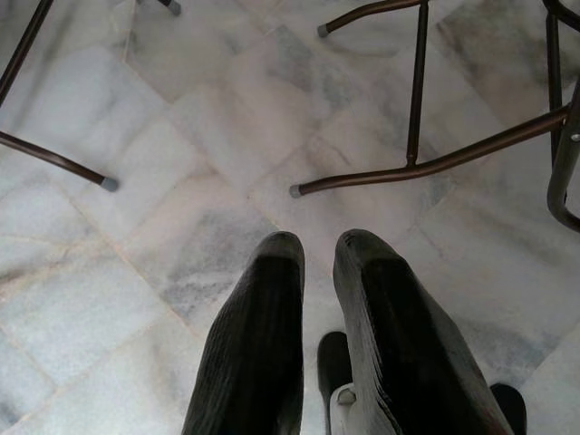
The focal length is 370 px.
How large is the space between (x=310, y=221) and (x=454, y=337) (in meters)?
0.693

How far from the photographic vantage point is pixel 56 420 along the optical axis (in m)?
0.651

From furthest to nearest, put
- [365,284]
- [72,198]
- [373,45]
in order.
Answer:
[373,45]
[72,198]
[365,284]

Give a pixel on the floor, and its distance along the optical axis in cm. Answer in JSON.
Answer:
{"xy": [136, 181], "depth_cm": 78.9}

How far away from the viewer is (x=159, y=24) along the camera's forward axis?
91.9 cm

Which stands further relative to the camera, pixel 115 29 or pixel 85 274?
pixel 115 29

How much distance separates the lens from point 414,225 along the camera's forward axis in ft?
2.485

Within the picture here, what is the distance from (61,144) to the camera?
2.696ft

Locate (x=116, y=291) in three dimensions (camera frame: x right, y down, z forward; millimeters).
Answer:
(-341, 143, 718)

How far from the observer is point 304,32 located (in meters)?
0.905

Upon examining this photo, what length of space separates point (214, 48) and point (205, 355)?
0.951 meters

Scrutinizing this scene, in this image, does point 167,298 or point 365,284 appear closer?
point 365,284

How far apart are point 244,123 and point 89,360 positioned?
22.34 inches

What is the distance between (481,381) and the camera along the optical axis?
62 millimetres

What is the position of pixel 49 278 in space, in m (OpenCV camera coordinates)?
(-0.479, 0.120, 0.728)

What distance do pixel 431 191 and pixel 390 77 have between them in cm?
29.7

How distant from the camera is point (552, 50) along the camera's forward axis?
0.723m

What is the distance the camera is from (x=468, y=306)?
2.311 ft
